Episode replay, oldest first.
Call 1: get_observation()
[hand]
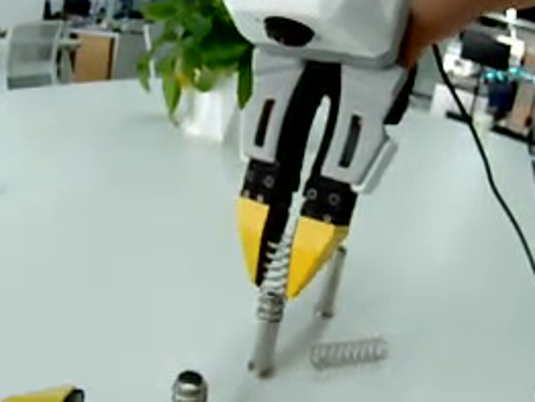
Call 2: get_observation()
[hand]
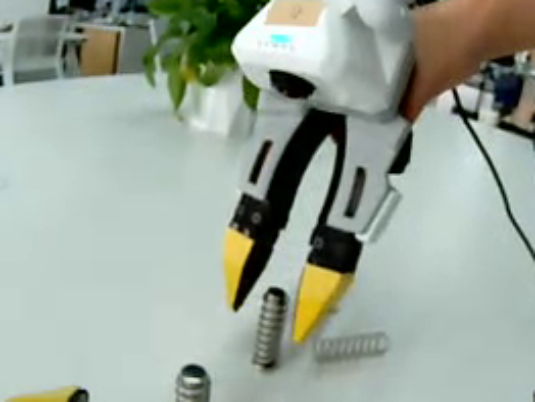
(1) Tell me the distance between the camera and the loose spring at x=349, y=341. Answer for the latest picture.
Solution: 29.3 cm
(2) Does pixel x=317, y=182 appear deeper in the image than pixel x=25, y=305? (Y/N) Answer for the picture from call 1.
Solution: N
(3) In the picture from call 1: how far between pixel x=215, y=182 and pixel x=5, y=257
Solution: 29.6 cm
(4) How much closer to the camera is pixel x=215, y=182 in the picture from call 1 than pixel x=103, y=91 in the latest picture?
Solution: 42.8 cm
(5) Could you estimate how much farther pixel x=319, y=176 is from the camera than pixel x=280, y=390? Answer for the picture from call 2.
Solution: 38.3 cm
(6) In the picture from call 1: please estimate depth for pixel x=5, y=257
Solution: 31.8 cm
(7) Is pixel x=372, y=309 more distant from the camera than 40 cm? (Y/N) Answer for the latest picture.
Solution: N
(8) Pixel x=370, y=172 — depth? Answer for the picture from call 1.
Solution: 20.6 cm
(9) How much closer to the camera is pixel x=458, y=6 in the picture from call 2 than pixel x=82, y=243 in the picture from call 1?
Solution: 14.3 cm
